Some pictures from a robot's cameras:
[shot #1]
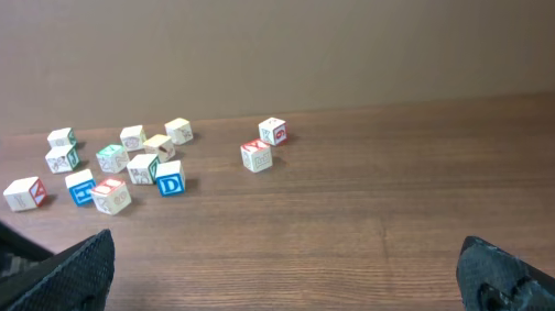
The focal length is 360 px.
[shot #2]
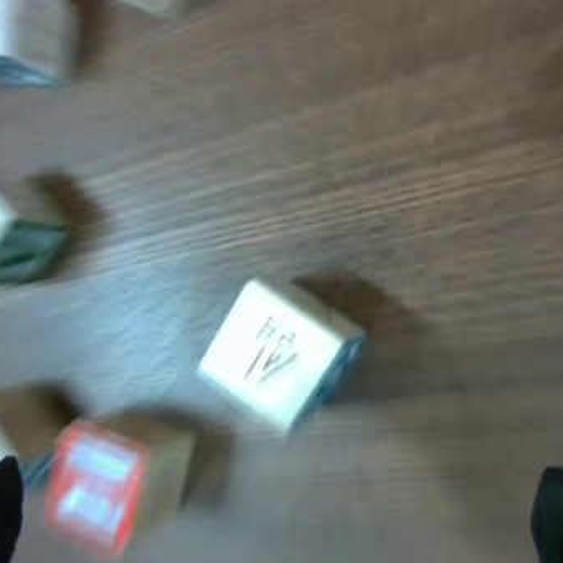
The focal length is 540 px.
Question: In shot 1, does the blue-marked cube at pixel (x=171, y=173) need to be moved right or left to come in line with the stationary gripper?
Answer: right

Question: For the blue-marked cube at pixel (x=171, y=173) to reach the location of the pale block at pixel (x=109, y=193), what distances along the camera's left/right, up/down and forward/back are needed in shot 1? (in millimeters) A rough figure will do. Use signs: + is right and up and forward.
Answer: (-65, -21, -23)

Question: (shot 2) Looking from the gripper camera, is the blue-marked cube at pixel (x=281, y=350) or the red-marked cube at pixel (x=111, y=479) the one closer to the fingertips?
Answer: blue-marked cube

